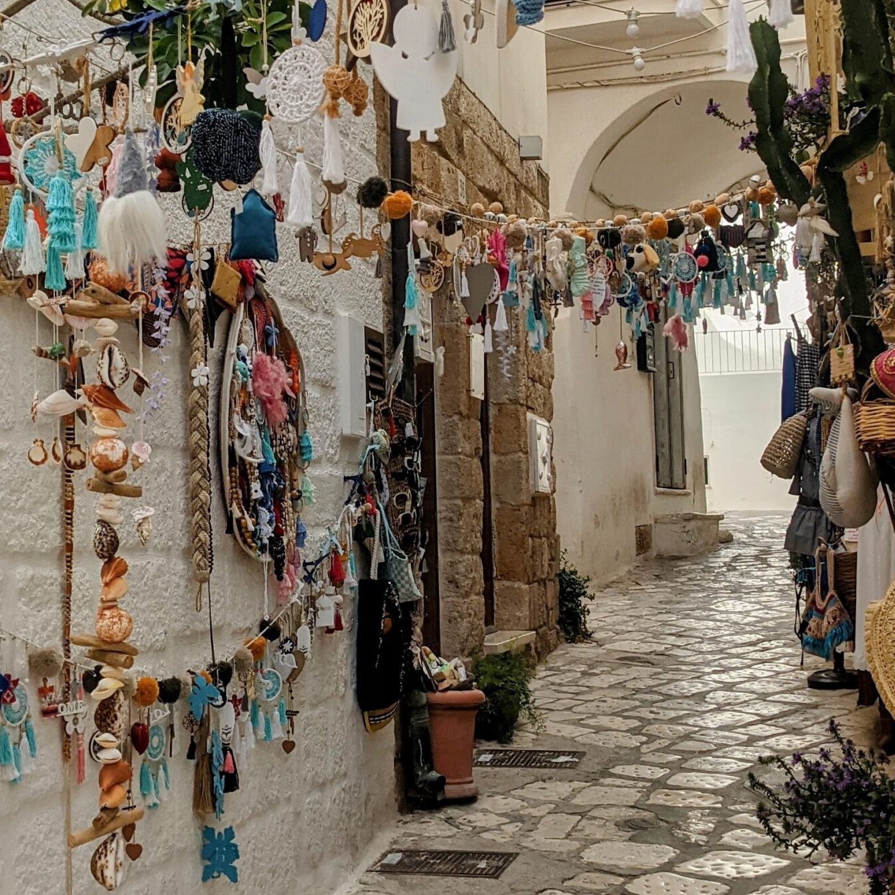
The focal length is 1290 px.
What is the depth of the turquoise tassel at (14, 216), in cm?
213.3
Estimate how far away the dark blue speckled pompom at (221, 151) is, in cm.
220.1
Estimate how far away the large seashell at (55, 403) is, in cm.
232.6
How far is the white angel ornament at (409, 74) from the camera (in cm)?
214.1
